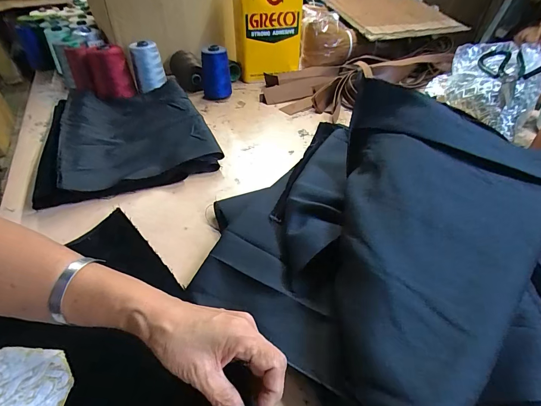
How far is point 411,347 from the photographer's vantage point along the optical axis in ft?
0.730

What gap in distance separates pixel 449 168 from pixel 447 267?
123 mm

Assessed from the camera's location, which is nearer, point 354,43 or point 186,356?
point 186,356

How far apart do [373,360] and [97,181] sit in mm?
437

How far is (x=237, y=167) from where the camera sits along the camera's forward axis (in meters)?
0.527

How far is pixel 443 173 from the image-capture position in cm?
31.9

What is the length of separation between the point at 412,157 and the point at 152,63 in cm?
59.3

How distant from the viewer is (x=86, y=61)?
0.635 m

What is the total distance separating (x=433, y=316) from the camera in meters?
0.233

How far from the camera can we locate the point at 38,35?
74.1cm

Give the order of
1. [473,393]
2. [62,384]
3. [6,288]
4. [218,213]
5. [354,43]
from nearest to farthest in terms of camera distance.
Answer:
1. [473,393]
2. [6,288]
3. [62,384]
4. [218,213]
5. [354,43]

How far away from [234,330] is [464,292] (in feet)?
0.598

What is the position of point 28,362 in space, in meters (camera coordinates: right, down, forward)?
(-0.217, 0.143, 0.275)

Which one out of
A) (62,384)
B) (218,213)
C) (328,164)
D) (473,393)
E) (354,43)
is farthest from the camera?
(354,43)

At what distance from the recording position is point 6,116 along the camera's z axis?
6.130 feet

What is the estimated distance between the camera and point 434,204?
0.295m

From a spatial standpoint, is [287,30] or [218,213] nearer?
[218,213]

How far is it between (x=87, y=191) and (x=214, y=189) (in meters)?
0.182

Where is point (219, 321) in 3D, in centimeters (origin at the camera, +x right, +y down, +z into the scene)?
(-3.7, 8.7, 22.4)

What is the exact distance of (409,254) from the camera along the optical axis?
26.3cm

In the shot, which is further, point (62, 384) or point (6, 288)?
point (62, 384)

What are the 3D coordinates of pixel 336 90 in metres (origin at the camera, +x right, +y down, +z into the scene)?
(0.148, -0.252, 0.685)

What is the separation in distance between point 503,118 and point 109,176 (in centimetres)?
69.3
